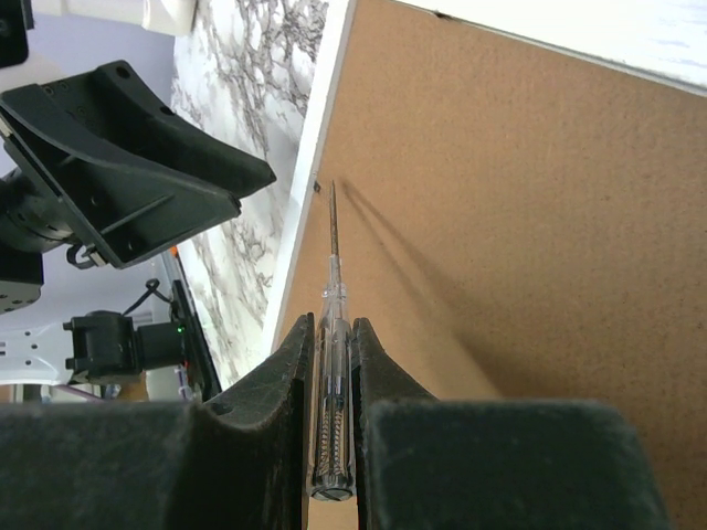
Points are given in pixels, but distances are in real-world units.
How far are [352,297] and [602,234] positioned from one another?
12.2cm

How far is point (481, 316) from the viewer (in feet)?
0.47

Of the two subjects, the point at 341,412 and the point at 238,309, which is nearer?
the point at 341,412

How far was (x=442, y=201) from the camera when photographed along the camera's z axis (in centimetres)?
15.4

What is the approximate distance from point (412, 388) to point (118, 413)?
2.38 inches

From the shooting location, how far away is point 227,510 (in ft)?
0.16

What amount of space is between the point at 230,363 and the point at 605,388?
1.336 ft

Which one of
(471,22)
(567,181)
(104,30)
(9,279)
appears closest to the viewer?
(567,181)

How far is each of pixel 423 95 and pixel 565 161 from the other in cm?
6.4

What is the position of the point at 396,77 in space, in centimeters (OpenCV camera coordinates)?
(1.5, -7.5, 17.0)

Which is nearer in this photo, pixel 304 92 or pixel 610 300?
pixel 610 300

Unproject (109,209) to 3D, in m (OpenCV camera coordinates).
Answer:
(-0.134, -0.032, 0.232)

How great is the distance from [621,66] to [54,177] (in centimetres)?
24.3

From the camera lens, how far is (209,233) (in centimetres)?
48.7

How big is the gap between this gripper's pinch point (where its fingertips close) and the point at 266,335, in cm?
20.0

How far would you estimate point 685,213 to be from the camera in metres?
0.09

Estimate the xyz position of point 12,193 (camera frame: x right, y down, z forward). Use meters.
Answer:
(-0.211, -0.046, 0.261)

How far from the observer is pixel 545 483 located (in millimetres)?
30

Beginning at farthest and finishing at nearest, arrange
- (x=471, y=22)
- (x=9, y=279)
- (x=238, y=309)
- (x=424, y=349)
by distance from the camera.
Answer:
(x=238, y=309) > (x=9, y=279) > (x=424, y=349) > (x=471, y=22)

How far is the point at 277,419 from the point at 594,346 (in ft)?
0.29

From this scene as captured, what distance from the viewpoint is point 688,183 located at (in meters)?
0.09

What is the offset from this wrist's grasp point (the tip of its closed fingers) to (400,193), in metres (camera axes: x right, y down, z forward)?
(0.023, -0.049, 0.025)

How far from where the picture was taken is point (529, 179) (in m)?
0.12

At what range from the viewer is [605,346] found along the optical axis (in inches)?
4.33

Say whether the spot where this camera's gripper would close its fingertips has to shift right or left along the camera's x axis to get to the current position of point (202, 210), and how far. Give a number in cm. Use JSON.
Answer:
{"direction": "left", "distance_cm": 7.4}

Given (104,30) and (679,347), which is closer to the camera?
(679,347)

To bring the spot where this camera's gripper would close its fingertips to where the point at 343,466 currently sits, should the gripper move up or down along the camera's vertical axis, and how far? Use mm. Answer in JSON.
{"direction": "down", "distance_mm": 25}
